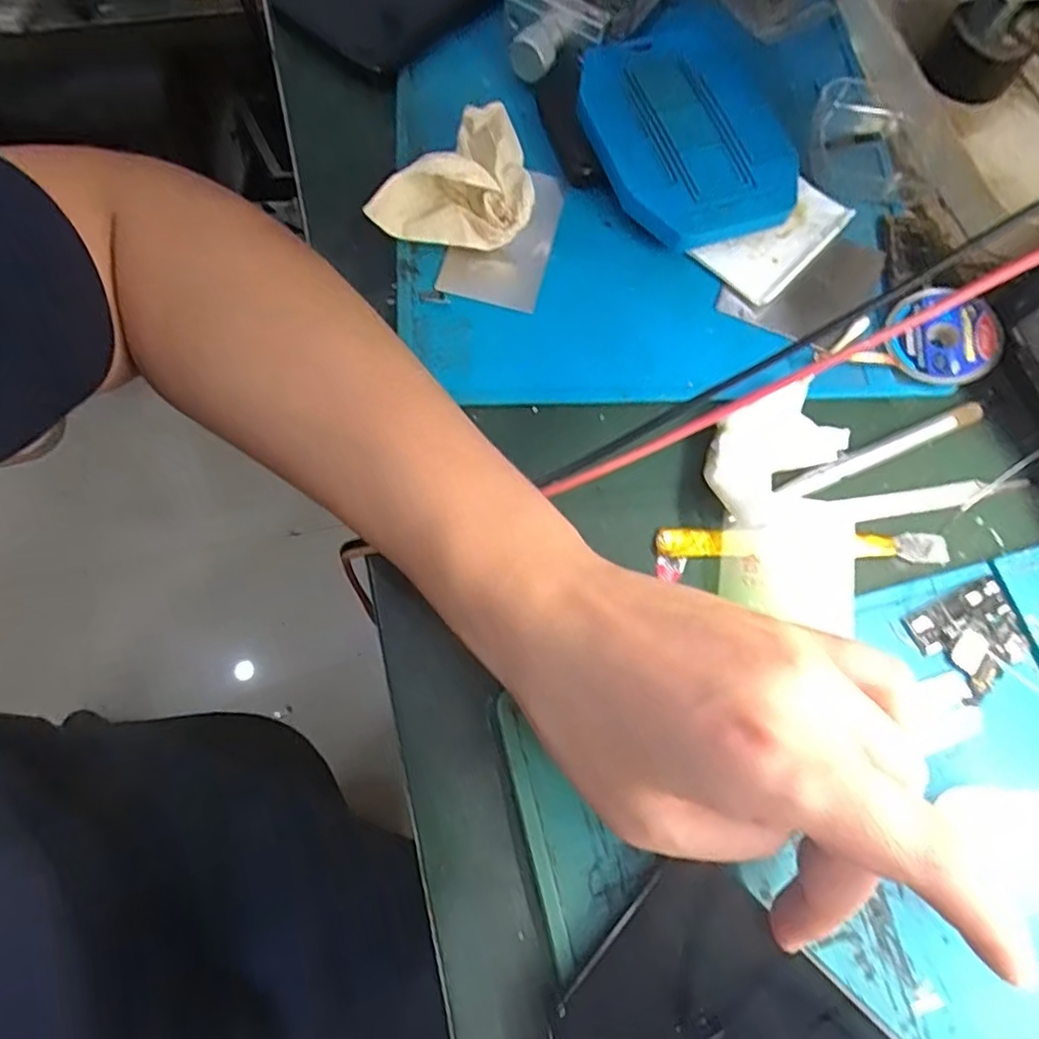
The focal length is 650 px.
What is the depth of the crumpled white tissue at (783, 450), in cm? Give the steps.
Edges: (732, 521), (842, 427)
True size ≈ 5.9 cm
Apparent size = sqrt((842 - 732)^2 + (521 - 427)^2) = 145 px
Depth = focal length * true size / apparent size = 650 * 5.9 / 145 = 26.4 cm
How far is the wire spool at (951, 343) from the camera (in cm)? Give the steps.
Edges: (884, 346), (1004, 345)
True size ≈ 5.3 cm
Apparent size = sqrt((1004 - 884)^2 + (346 - 345)^2) = 120 px
Depth = focal length * true size / apparent size = 650 * 5.3 / 120 = 28.7 cm
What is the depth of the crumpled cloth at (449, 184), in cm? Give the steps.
Edges: (373, 223), (504, 105)
True size ≈ 7.7 cm
Apparent size = sqrt((504 - 373)^2 + (223 - 105)^2) = 176 px
Depth = focal length * true size / apparent size = 650 * 7.7 / 176 = 28.4 cm
